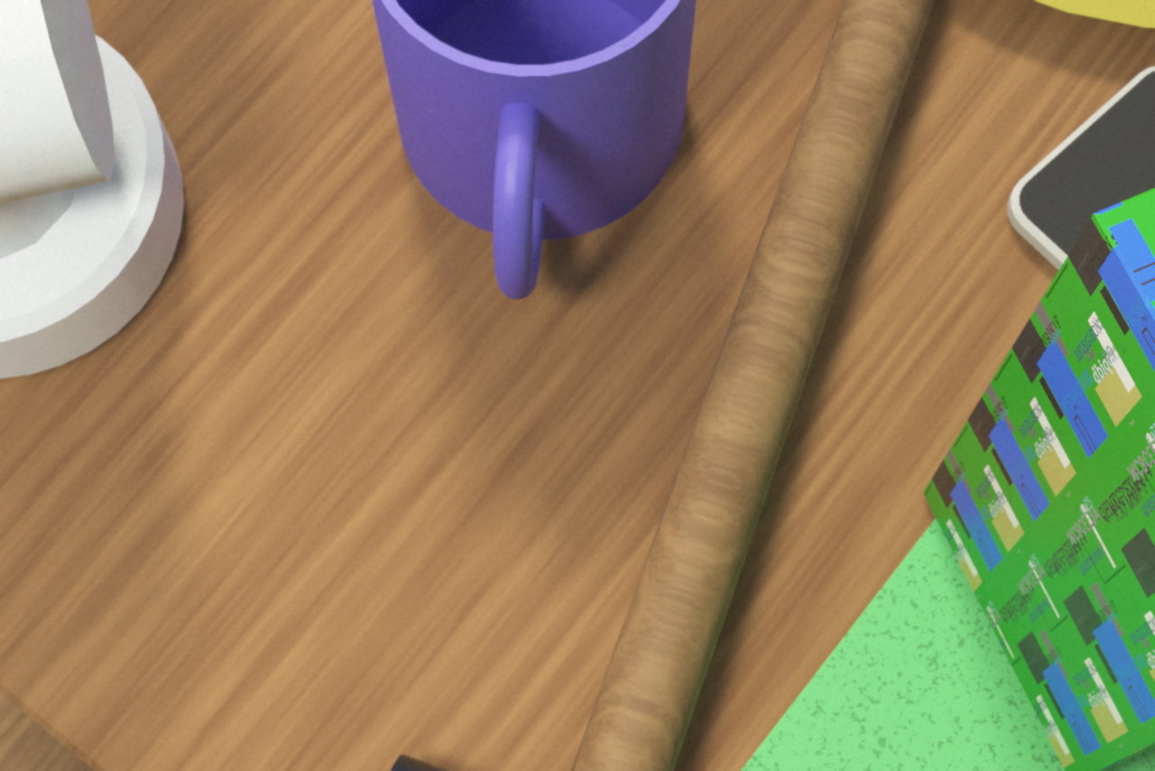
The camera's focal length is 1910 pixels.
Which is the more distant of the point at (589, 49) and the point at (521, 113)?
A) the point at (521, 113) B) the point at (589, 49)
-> B) the point at (589, 49)
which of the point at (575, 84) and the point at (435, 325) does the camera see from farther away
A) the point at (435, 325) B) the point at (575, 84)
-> A) the point at (435, 325)
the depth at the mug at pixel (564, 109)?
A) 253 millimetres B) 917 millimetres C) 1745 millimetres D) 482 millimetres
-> D) 482 millimetres
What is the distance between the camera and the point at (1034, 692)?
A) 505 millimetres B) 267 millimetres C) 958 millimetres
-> A) 505 millimetres
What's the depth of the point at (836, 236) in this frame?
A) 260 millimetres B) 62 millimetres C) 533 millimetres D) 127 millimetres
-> C) 533 millimetres
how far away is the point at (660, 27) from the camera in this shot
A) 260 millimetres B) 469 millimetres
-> B) 469 millimetres
